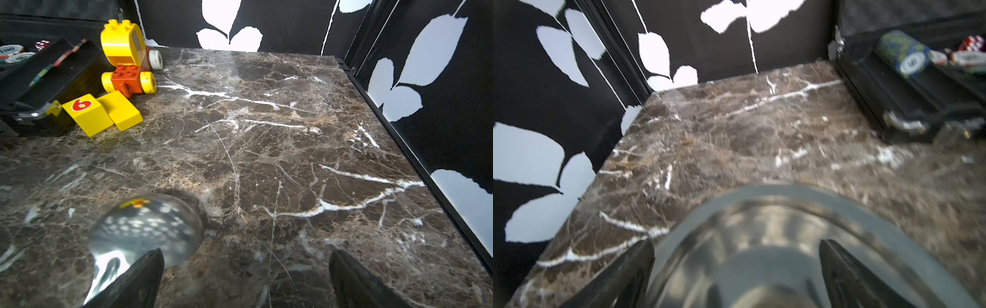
Relative to my fingers, the pot lid at [773, 226] is on my right.
Along the gripper's pointing direction, the pot lid at [773, 226] lies ahead of the fingertips by 5.3 cm.
